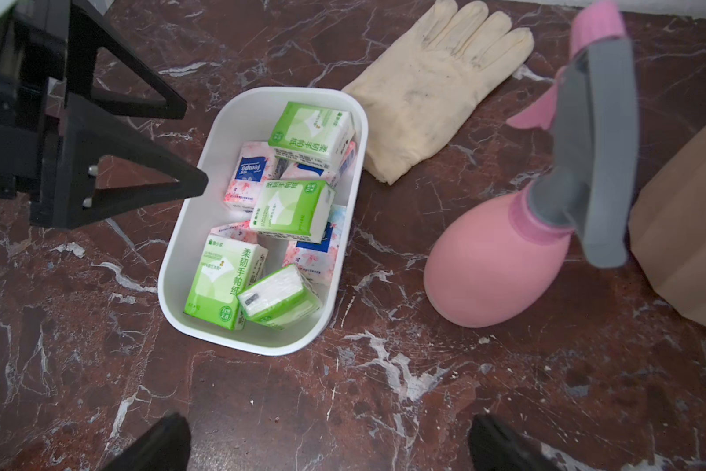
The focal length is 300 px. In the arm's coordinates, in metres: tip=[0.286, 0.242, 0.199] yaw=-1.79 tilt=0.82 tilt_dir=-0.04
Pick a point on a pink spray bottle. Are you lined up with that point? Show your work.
Pink spray bottle: at (497, 263)
Where the gripper would land if lowered vertically: (371, 388)
Gap right in the image: about 0.087 m
Gap up in the image: about 0.072 m
Image right, in the arm's axes = (cos(yaw), sin(yaw)) = (cos(-1.79), sin(-1.79)) = (-0.217, -0.976)
Image up, in the arm's axes = (-sin(yaw), cos(yaw)) = (0.976, -0.217)
Move = gap right * image right + gap up * image up = 0.087 * (-0.217, -0.976) + 0.072 * (0.976, -0.217) = (0.051, -0.101) m
Goal = tip + move = (0.286, 0.242) + (0.051, -0.101) = (0.337, 0.141) m
Length of the move = sqrt(0.051^2 + (-0.101)^2) = 0.113 m
Lined up (within 0.02 m)? 0.113 >= 0.02, so no
